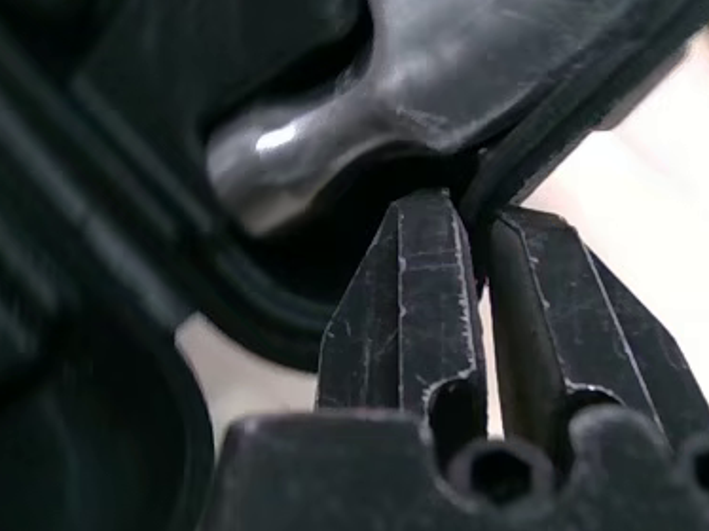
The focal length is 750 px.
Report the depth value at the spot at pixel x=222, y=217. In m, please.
0.139 m
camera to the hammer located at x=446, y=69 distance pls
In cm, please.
10.2 cm
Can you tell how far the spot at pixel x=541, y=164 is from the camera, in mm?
104 mm
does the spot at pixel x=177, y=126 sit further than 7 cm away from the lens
yes
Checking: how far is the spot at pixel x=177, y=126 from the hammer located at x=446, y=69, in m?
0.061 m
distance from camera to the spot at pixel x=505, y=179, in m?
0.103 m
